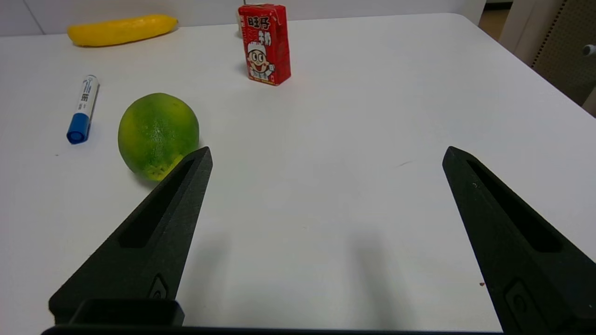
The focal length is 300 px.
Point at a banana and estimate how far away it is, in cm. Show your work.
Position in the image: (117, 31)
Edges: (70, 38), (176, 23)
Size in pixels = √((176 - 70)² + (38 - 23)²) = 107 px
Physical size ≈ 17.8 cm
Depth = focal length · physical size / size in pixels = 300 · 17.8 / 107 = 49.9 cm
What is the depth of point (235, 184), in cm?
26.2
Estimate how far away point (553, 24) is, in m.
0.65
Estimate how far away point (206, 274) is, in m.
0.20
